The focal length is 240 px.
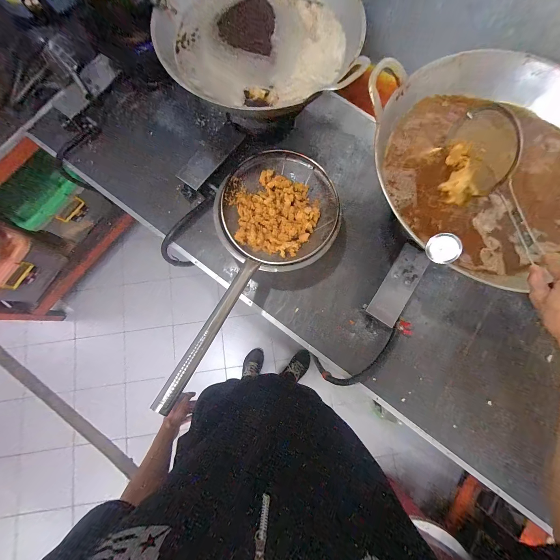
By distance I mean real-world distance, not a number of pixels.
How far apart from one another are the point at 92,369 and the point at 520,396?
2026mm

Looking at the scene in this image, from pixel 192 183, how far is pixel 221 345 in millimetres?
1009

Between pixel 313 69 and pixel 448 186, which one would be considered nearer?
pixel 448 186

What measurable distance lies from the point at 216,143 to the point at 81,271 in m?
1.36

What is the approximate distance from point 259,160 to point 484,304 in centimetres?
77.1

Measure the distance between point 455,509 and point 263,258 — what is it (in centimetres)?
160.8

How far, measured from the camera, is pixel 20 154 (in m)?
0.80

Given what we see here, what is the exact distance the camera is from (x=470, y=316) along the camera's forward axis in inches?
28.25

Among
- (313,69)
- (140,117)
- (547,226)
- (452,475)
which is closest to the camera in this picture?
(547,226)

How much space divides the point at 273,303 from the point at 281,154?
0.42 m

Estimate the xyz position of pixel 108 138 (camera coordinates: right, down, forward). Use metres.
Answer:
(-0.521, -0.429, 0.726)

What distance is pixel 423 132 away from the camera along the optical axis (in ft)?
1.80

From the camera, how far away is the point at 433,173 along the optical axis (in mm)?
542

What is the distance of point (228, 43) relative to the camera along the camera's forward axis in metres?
0.61

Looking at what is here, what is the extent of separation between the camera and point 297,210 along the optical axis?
687 mm

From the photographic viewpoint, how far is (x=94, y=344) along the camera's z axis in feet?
5.03

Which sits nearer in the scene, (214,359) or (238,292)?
(238,292)

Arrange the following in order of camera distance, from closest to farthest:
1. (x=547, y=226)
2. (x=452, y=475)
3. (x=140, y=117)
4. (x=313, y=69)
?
(x=547, y=226), (x=313, y=69), (x=140, y=117), (x=452, y=475)

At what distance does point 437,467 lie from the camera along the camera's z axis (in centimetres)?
130.6

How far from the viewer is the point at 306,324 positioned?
2.337ft

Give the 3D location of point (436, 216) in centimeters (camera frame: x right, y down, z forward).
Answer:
(34.3, -13.8, 52.4)

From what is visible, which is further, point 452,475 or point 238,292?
point 452,475

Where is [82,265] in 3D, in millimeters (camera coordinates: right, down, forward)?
(-1222, -92, 1485)
